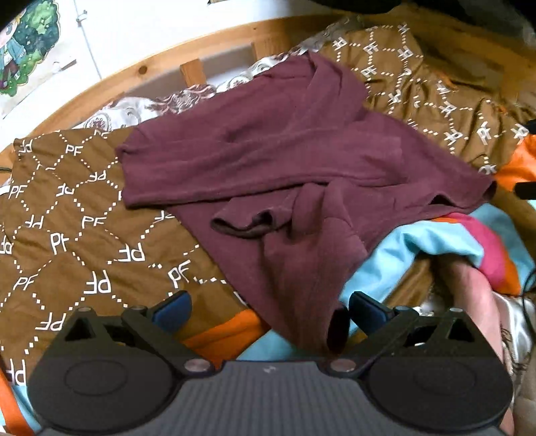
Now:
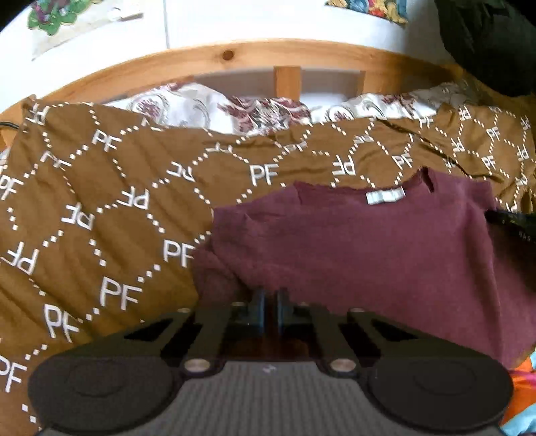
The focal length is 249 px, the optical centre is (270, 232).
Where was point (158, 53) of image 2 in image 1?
[95, 85]
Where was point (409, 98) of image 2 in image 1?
[297, 48]
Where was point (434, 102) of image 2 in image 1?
[318, 44]
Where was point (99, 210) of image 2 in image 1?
[77, 185]
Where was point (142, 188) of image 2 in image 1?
[102, 170]
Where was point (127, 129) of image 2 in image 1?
[85, 139]
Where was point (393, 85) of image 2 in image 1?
[283, 44]
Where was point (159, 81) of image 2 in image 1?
[100, 104]
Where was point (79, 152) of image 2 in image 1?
[58, 160]
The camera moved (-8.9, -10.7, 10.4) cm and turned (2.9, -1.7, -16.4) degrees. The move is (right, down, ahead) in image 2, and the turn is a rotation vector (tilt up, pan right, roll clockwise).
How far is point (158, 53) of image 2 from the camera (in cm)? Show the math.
Same point in image 1: (95, 85)
Lens distortion: too large to triangulate
Depth by eye ~ 29.2 cm
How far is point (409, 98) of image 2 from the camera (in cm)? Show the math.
Same point in image 1: (297, 48)
Lens distortion: too large to triangulate
Depth by eye ~ 40.5 cm
